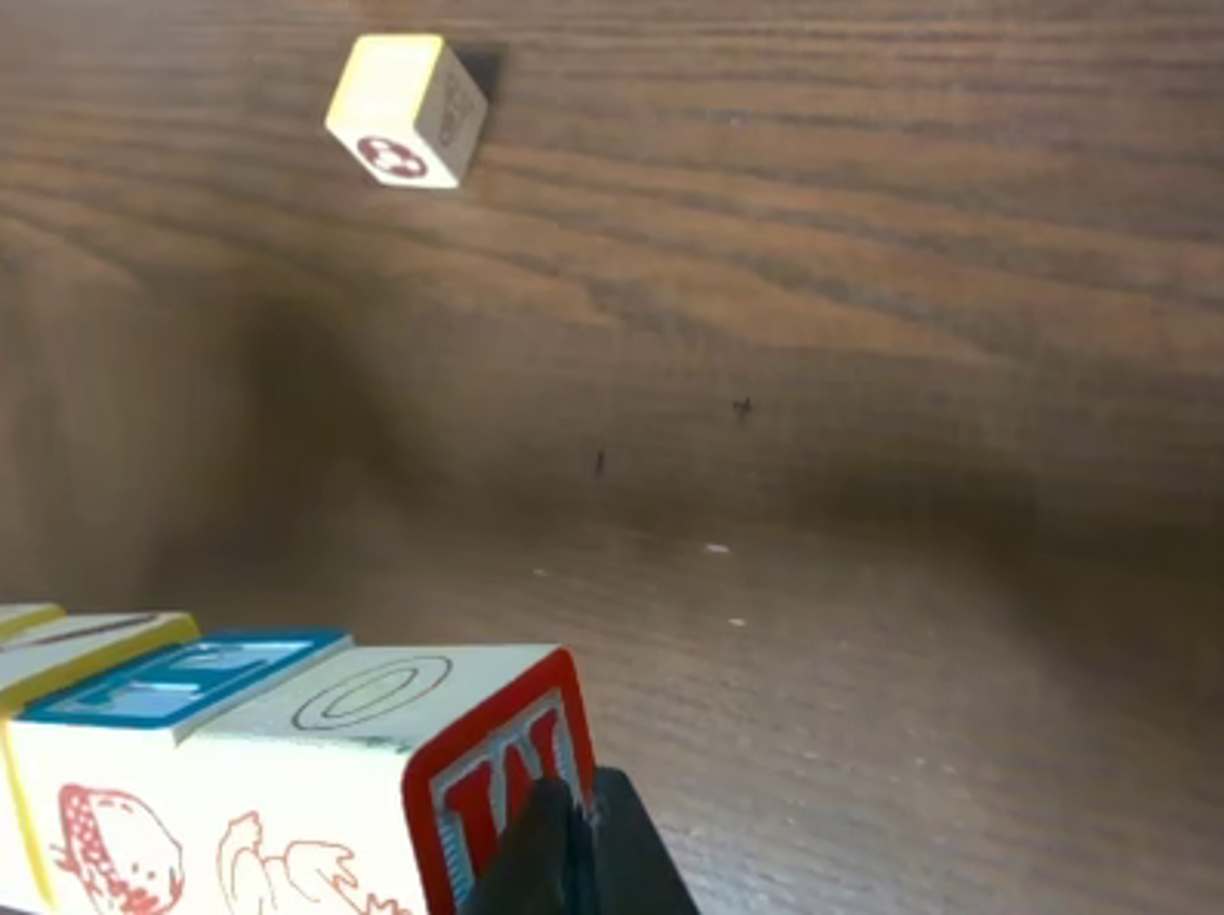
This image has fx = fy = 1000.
- is the bird block at (408, 112) narrow enough for a gripper opening of 10 centimetres? (Y/N)
- Y
- To place the bird block at (408, 112) at the horizontal centre of the image, should we move it left or right?
- right
